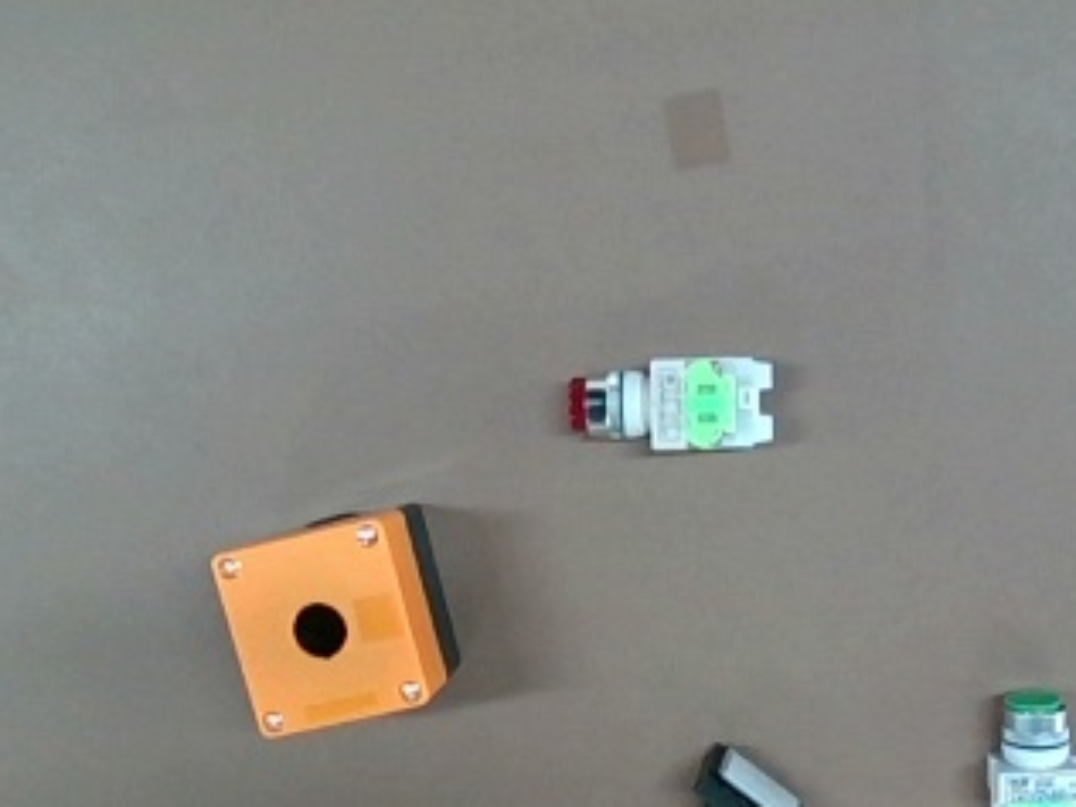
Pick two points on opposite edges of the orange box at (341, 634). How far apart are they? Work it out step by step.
Actual size: about 7.7 cm
Opposite edges: (312, 524), (363, 715)
Size in the image = sqrt((363 - 312)^2 + (715 - 524)^2) = 198 px
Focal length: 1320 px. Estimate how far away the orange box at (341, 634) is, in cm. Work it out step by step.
Distance from the camera = focal length * actual size / size in the image = 1320 * 7.7 / 198 = 51.3 cm
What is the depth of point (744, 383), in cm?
53.8
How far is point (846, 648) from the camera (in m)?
0.575
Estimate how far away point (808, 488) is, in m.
0.563
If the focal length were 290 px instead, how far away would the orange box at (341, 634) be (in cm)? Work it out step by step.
Distance from the camera = focal length * actual size / size in the image = 290 * 7.7 / 198 = 11.3 cm
